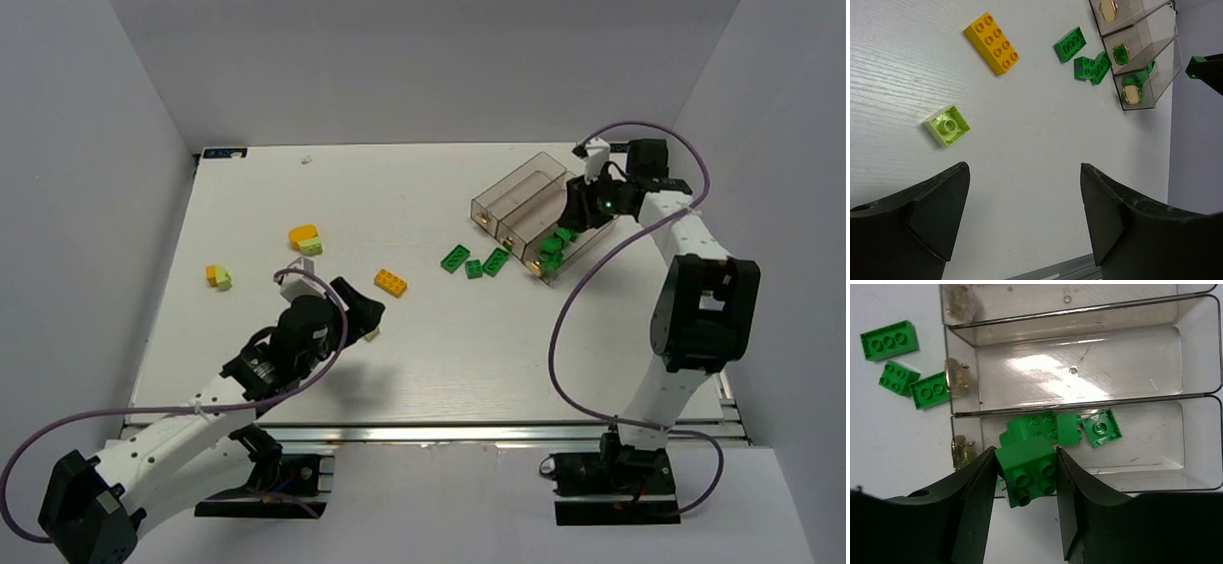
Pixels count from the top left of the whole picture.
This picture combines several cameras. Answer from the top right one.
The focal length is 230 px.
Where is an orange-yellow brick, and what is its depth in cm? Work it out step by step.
Location: (992, 43)
Edges: (981, 54), (1004, 35)
Size in the image = √((1004 − 981)² + (54 − 35)²) = 30 px
Real size ≈ 3.6 cm
Depth = focal length × real size ÷ size in the image = 230 × 3.6 ÷ 30 = 27.6 cm
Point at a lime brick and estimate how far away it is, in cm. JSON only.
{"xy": [948, 125], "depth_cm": 23.5}
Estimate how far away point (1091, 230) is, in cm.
12.1
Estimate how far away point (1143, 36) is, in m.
0.55
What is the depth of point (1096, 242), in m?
0.11
